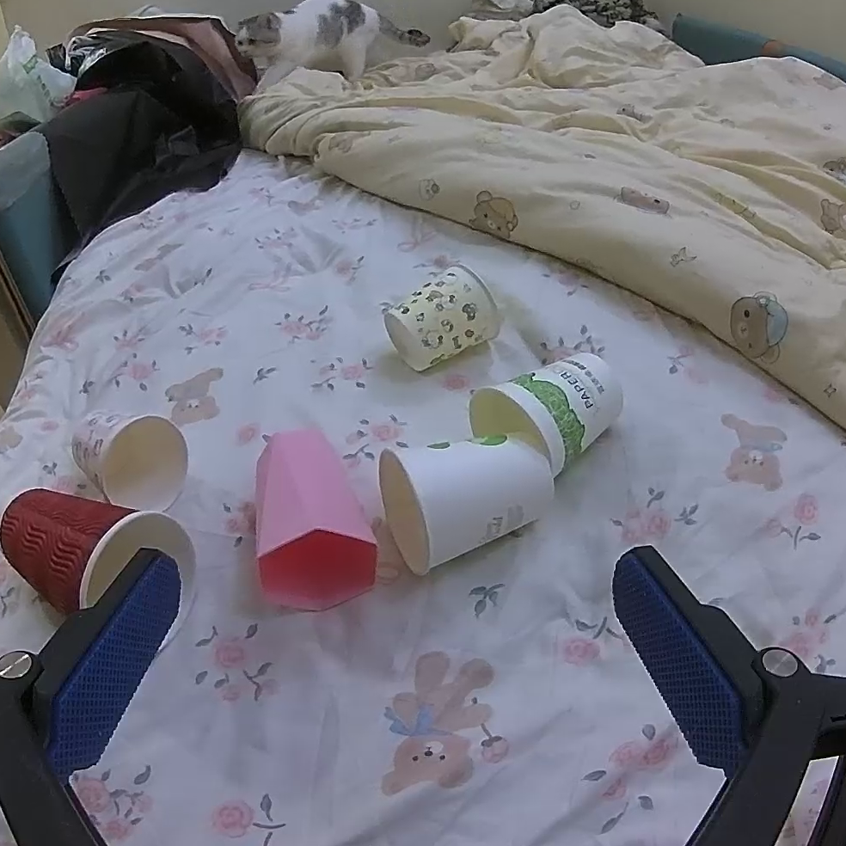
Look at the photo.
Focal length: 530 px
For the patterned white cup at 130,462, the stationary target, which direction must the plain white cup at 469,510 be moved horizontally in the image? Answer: left
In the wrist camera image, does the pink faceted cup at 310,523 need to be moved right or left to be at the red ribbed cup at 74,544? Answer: left
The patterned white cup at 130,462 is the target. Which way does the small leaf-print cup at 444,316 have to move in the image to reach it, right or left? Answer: left
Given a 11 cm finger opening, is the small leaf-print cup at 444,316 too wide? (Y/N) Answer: N
